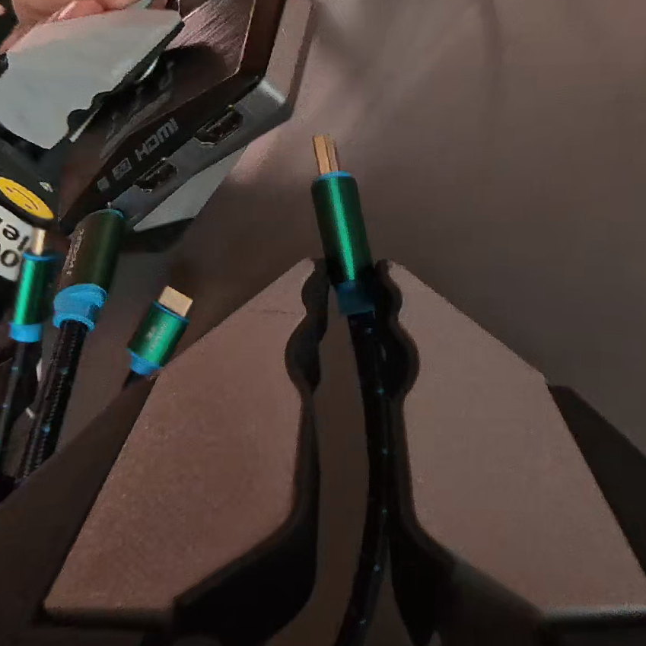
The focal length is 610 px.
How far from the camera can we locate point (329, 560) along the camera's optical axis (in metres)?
0.186

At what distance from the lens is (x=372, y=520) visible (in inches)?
5.69

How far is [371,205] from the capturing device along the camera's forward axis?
0.242 meters

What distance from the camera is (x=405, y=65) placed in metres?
0.265

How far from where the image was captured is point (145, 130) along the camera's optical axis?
0.522 ft

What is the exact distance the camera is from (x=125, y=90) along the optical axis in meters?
0.180

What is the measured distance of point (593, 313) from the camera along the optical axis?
0.525 feet

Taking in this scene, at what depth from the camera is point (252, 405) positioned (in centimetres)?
9.1

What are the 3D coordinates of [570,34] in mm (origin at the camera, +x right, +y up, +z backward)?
(86, 99, -207)

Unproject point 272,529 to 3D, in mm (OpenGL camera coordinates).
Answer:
(-5, -24, -72)

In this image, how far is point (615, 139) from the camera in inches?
6.99
